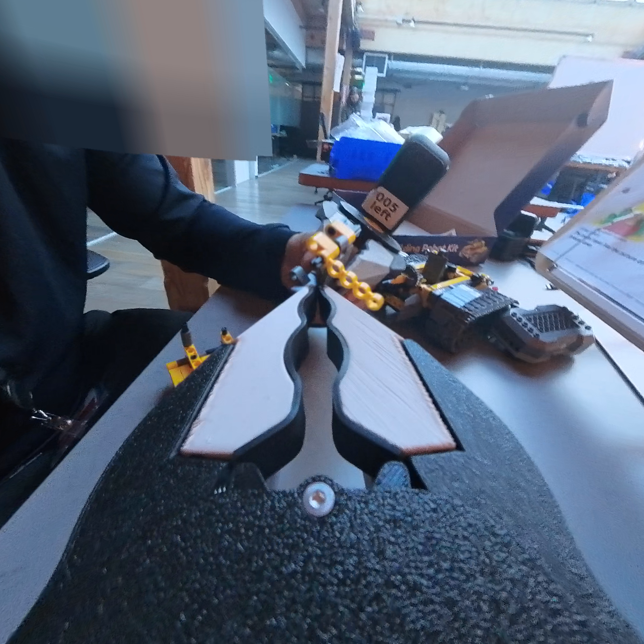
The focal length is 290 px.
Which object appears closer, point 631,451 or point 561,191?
point 631,451

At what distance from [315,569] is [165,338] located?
0.448 meters

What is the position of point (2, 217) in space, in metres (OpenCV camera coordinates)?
(-0.265, -0.087, 0.233)

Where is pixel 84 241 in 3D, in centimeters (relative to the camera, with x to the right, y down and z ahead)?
(-26.2, -8.9, 31.1)

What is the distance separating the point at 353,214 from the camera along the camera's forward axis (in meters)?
0.259

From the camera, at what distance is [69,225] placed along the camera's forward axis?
287 millimetres

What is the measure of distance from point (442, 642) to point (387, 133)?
0.985 metres

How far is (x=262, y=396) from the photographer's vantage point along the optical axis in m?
0.077

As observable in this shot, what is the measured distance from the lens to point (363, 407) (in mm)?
74

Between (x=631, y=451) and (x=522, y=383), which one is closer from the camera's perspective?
(x=631, y=451)

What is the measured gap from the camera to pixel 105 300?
1517 millimetres

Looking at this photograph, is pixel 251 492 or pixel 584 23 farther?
pixel 584 23

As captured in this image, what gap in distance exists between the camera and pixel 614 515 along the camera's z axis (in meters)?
0.194

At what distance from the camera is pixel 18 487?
265 millimetres

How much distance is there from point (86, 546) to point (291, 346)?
0.063m

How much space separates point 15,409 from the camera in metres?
0.259

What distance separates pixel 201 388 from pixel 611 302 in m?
0.403

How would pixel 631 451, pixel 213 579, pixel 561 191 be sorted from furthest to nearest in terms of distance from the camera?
pixel 561 191
pixel 631 451
pixel 213 579

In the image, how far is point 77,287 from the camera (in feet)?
1.022

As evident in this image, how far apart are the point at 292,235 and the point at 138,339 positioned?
0.278 m

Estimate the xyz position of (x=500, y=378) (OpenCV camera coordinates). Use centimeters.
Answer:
(18.3, 5.7, 29.5)

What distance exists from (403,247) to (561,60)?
291.5cm

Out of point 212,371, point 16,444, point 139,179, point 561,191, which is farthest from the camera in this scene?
point 561,191
